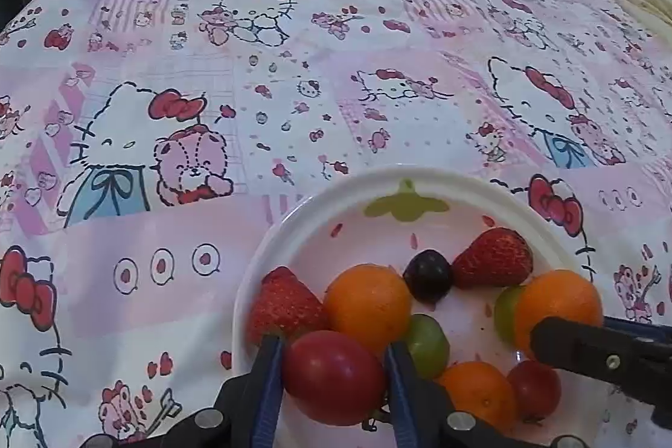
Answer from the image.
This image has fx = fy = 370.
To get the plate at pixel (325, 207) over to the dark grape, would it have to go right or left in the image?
Right.
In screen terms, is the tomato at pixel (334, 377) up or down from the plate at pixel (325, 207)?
Down.
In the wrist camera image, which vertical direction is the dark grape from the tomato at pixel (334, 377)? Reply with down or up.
Up.
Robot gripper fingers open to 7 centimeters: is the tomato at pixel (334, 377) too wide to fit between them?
No.
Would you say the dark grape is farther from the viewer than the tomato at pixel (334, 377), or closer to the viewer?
Farther.
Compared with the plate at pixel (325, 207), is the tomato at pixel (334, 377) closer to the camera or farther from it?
Closer.
